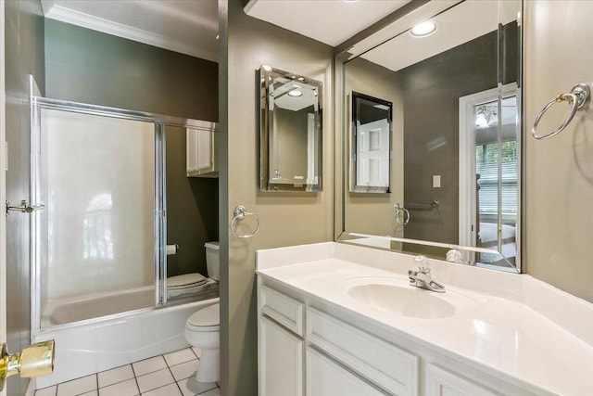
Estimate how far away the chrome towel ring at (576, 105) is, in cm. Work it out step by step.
Opposite edges: (533, 138), (589, 84)
Actual size ≈ 21.2 cm
Size in pixels = √((589 - 533)² + (138 - 84)²) = 78 px
Focal length ≈ 300 px
Distance from the camera = focal length × actual size / size in pixels = 300 × 21.2 / 78 = 81.5 cm
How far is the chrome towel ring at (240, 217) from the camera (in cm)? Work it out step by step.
Opposite edges: (241, 205), (241, 238)
Actual size ≈ 17.5 cm
Size in pixels = 238 - 205 = 33 px
Distance from the camera = focal length × actual size / size in pixels = 300 × 17.5 / 33 = 159.1 cm
